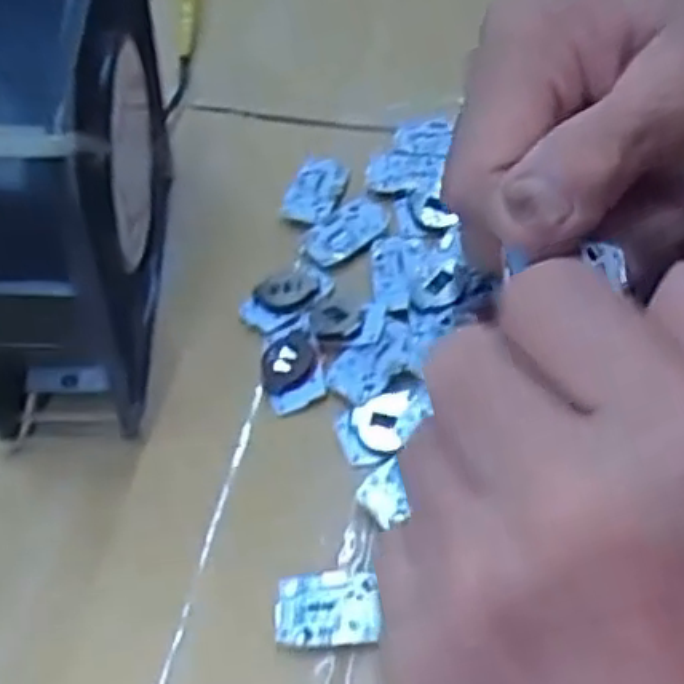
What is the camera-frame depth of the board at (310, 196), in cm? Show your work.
Opposite edges: (331, 158), (298, 225)
Physical span across the line of sight ≈ 2.6 cm
Span in pixels = √((331 - 298)² + (225 - 158)²) = 75 px
Focal length ≈ 930 px
Depth = focal length × physical span / span in pixels = 930 × 2.6 / 75 = 32.2 cm
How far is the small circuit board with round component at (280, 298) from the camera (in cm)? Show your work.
Opposite edges: (245, 325), (320, 270)
Physical span across the line of sight ≈ 3.0 cm
Span in pixels = √((320 - 245)² + (325 - 270)²) = 93 px
Depth = focal length × physical span / span in pixels = 930 × 3.0 / 93 = 30.0 cm
